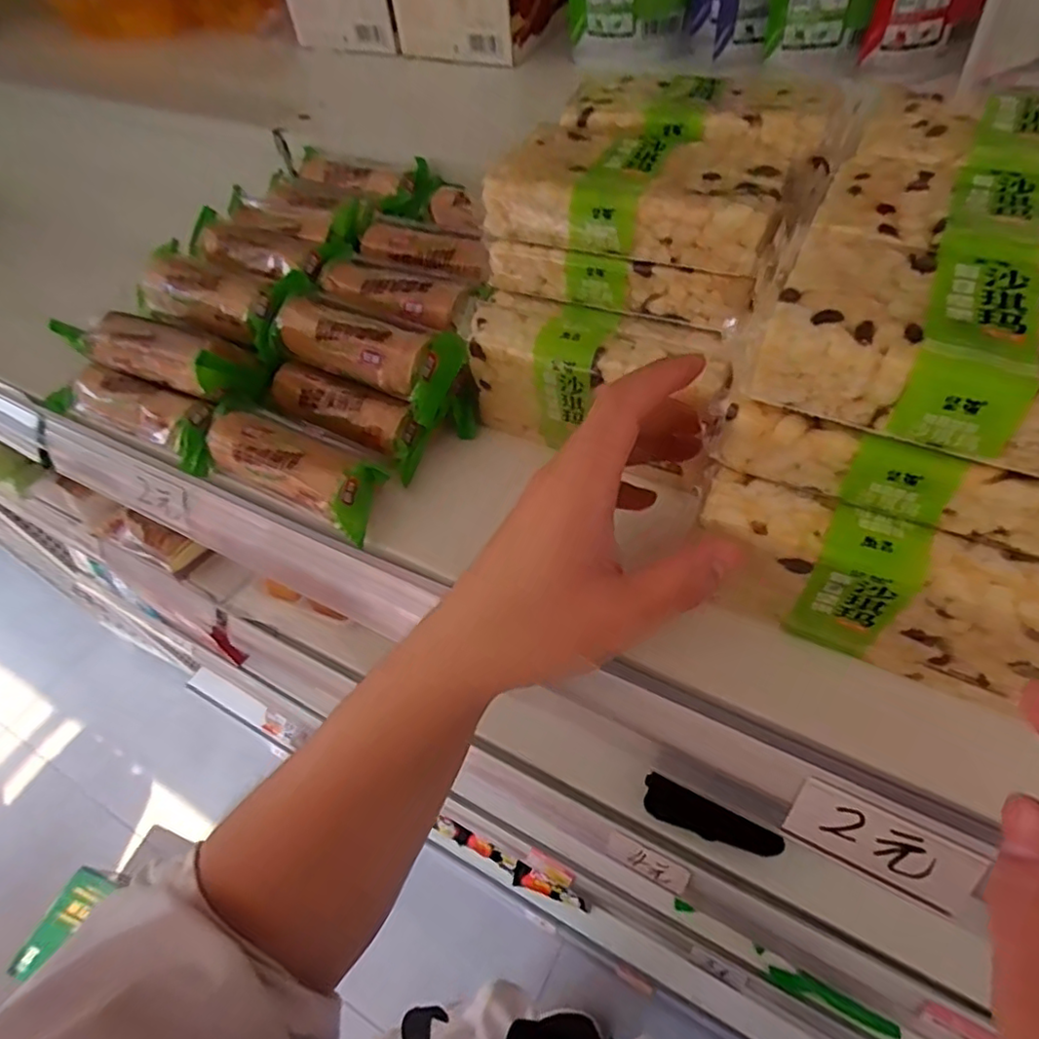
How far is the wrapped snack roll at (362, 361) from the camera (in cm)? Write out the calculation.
Edges: (284, 302), (453, 386)
Actual span: about 12.0 cm
Apparent span = sqrt((453 - 284)^2 + (386 - 302)^2) = 189 px
Focal length: about 610 px
Depth = focal length * actual span / apparent span = 610 * 12.0 / 189 = 38.7 cm
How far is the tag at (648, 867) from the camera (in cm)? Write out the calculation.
Edges: (607, 840), (688, 885)
Actual span: about 8.0 cm
Apparent span = sqrt((688 - 607)^2 + (885 - 840)^2) = 93 px
Depth = focal length * actual span / apparent span = 610 * 8.0 / 93 = 52.5 cm
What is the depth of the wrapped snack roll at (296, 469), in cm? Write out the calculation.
Edges: (210, 423), (371, 510)
Actual span: about 10.9 cm
Apparent span = sqrt((371 - 210)^2 + (510 - 423)^2) = 183 px
Depth = focal length * actual span / apparent span = 610 * 10.9 / 183 = 36.3 cm
